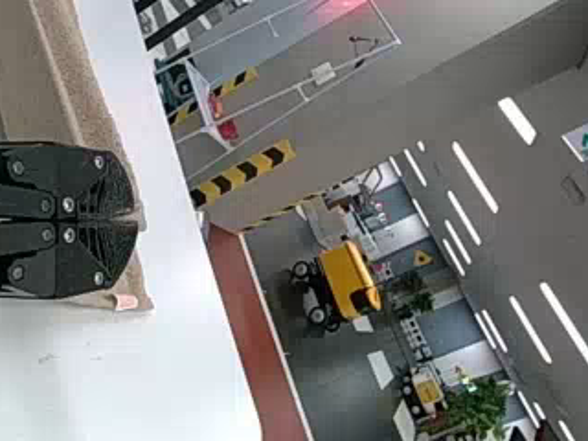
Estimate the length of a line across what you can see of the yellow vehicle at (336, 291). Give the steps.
Physical size ≈ 69.8 cm
Edges: (321, 256), (349, 318)
Apparent size = √((349 - 321)² + (318 - 256)²) = 68 px
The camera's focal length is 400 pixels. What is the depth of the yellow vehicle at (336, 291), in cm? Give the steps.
Depth = focal length · physical size / apparent size = 400 · 69.8 / 68 = 410.6 cm
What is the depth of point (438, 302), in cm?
1374.5
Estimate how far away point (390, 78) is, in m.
2.245
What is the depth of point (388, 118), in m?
2.458
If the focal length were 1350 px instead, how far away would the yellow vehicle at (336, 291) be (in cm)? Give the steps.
Depth = focal length · physical size / apparent size = 1350 · 69.8 / 68 = 1385.7 cm
